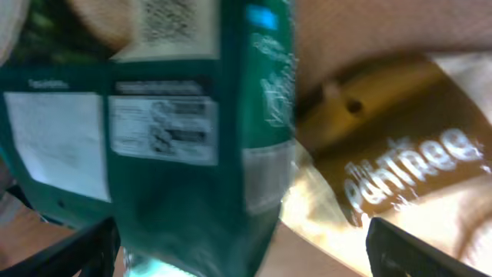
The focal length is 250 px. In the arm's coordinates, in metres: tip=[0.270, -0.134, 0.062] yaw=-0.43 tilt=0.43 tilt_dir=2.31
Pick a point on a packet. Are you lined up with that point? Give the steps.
Packet: pixel (147, 81)
Spot straight below the gripper: (243, 229)
Error right in the picture ≈ -0.033 m
Error up in the picture ≈ 0.054 m
Picture right, in the arm's axes = (cos(yaw), sin(yaw)) = (cos(-0.43), sin(-0.43)) = (0.909, -0.417)
Picture up, in the arm's axes = (-sin(yaw), cos(yaw)) = (0.417, 0.909)
Move = error right · picture right + error up · picture up = -0.033 · (0.909, -0.417) + 0.054 · (0.417, 0.909) = (-0.007, 0.063) m
Goal = tip + move = (0.270, -0.134) + (-0.007, 0.063) = (0.263, -0.071) m
Distance to move = √((-0.007)² + 0.063²) = 0.063 m
Lined up (within 0.02 m)? 0.063 ≥ 0.02, so no
